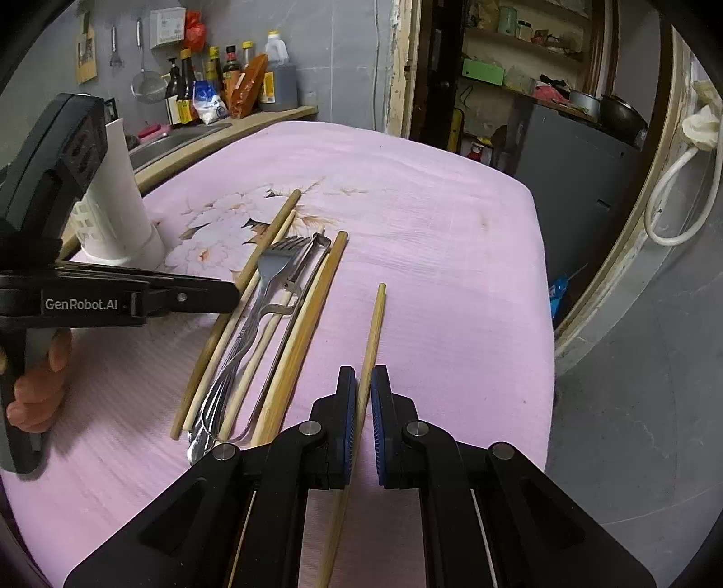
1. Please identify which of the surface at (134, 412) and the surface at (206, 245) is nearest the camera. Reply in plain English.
That would be the surface at (134, 412).
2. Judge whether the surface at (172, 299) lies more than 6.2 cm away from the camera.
yes
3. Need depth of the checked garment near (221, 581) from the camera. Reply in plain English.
The camera can't see the checked garment from here.
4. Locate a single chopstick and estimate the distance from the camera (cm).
(372, 330), 15 cm
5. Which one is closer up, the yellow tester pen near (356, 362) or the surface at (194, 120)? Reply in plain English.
This photo doesn't show any yellow tester pen.
